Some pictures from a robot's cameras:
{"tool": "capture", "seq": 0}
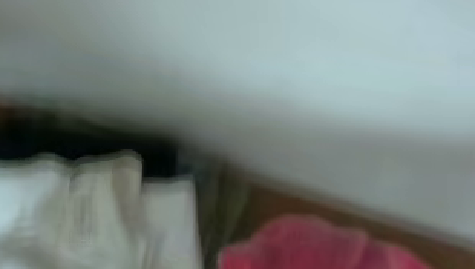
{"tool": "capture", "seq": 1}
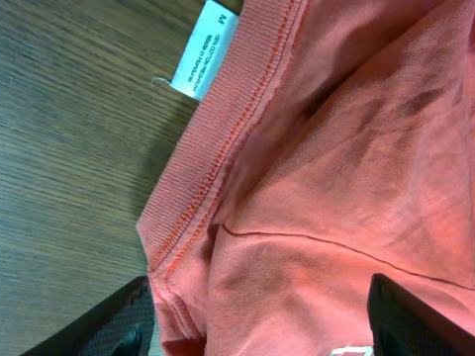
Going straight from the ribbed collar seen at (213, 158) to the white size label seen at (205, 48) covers 4 centimetres.
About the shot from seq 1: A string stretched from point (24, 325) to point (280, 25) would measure 18 centimetres.
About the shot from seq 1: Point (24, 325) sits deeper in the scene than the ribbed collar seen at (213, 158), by 3 centimetres.
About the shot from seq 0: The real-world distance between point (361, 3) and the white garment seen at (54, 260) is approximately 34 centimetres.
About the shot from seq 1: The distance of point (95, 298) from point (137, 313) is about 9 centimetres.
